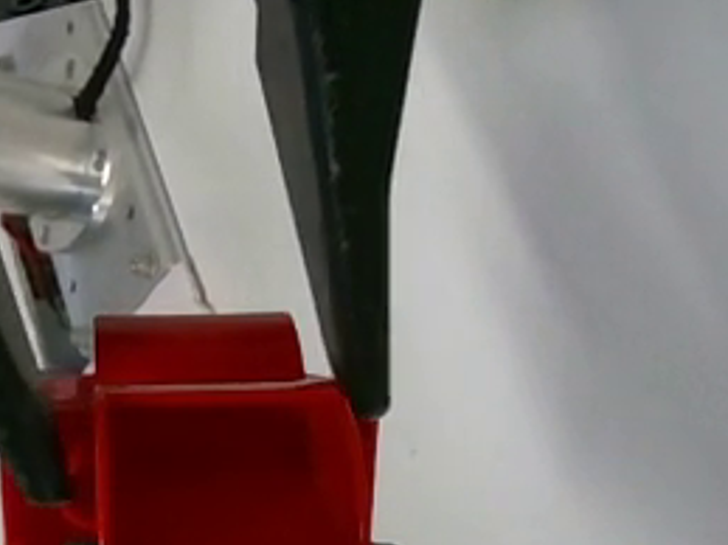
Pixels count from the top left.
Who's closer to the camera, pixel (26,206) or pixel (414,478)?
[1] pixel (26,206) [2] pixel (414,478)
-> [2] pixel (414,478)
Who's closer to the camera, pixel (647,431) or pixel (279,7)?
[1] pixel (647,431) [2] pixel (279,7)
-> [2] pixel (279,7)
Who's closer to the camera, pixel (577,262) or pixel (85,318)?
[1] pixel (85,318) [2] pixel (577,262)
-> [2] pixel (577,262)
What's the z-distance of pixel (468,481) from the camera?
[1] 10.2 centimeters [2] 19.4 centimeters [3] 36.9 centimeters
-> [3] 36.9 centimeters
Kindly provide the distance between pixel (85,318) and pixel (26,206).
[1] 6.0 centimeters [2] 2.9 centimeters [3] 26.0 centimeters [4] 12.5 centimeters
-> [1] 6.0 centimeters
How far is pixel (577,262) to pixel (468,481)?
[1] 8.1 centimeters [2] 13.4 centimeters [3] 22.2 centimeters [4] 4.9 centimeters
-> [1] 8.1 centimeters
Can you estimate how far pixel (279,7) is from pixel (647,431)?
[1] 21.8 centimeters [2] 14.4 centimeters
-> [1] 21.8 centimeters
